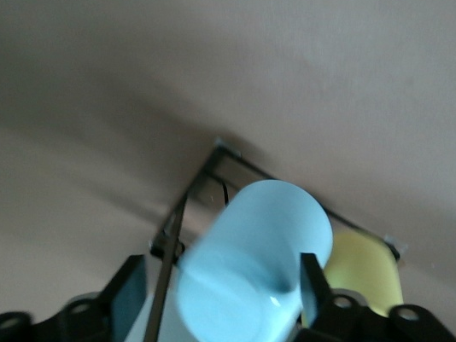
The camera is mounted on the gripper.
### distance from camera to the blue cup seen at 255,269? Answer in a sentence.
The blue cup seen at 255,269 sits about 6.3 inches away.

### Give me the depth of the yellow cup seen at 361,269. Answer in a sentence.
It's roughly 11.1 inches from the lens.

### Is it a move to the right to line the TCP up with the yellow cup seen at 361,269?
Yes.

